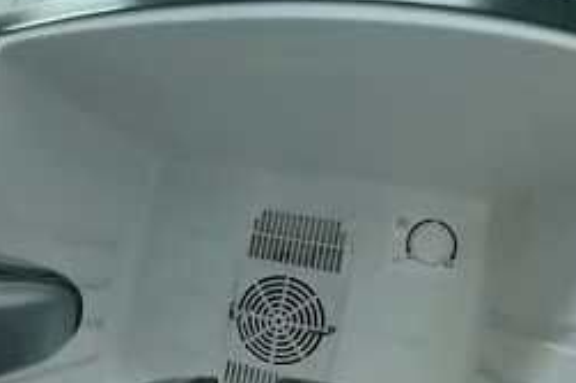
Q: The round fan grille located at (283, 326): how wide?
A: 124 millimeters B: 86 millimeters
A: B
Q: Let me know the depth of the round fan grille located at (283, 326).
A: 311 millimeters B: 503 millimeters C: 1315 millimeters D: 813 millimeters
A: A
